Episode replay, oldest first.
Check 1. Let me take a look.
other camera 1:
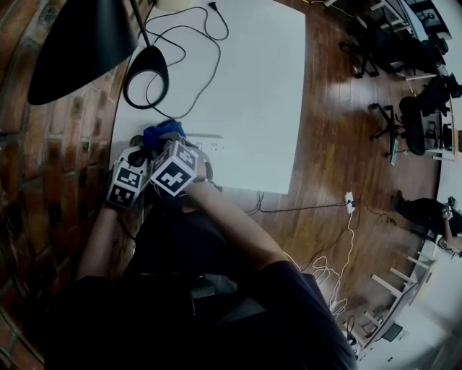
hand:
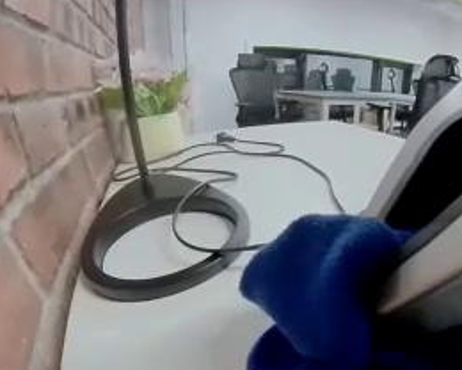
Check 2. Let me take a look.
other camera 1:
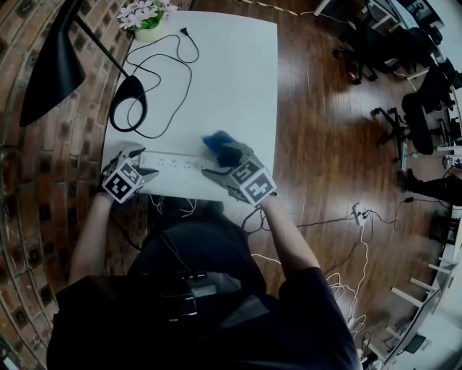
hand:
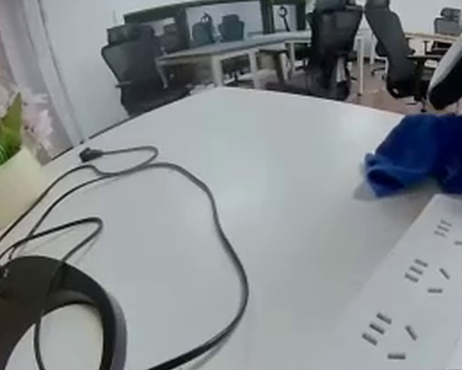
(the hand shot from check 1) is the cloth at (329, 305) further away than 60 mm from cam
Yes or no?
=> yes
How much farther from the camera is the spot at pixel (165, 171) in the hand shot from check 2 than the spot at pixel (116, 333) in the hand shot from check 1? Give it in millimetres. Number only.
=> 218
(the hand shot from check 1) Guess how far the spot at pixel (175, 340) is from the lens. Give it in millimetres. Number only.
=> 142
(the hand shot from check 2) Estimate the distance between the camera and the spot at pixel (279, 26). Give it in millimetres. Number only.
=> 4246
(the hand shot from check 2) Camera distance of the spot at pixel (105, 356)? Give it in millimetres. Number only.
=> 151
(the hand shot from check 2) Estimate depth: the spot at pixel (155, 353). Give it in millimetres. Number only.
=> 155
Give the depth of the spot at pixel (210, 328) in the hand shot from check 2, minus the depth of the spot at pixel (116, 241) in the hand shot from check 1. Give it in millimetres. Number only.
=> -104
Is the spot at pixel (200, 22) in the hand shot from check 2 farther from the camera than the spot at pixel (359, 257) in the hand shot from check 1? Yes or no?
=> yes
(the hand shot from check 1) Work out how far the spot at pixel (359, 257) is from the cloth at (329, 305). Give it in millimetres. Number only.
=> 21
